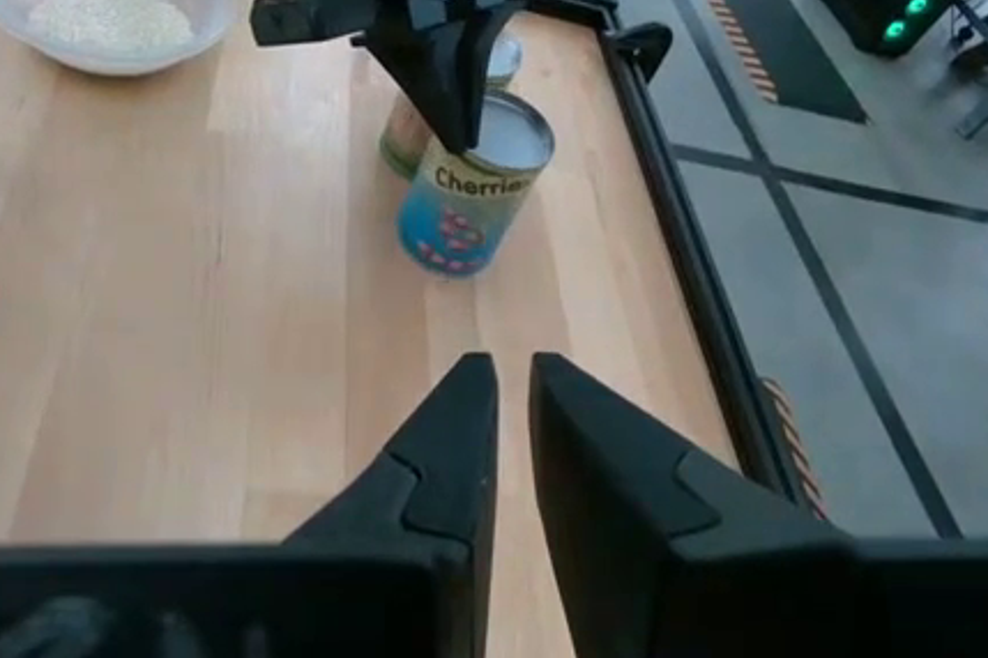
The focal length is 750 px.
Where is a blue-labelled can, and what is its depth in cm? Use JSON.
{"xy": [477, 196], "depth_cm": 43.1}
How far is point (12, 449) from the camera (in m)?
0.324
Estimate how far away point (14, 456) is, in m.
0.323
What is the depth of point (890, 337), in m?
2.025
